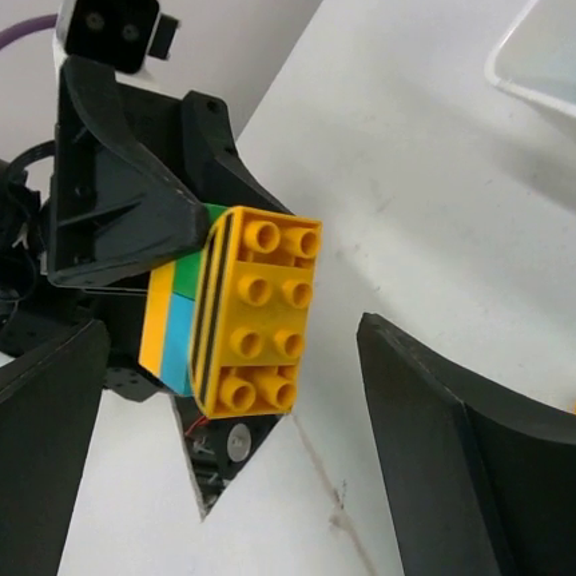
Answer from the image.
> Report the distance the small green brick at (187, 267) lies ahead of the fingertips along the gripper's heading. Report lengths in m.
0.030 meters.
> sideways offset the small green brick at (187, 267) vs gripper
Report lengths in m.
For the small green brick at (187, 267): 0.016 meters to the left.
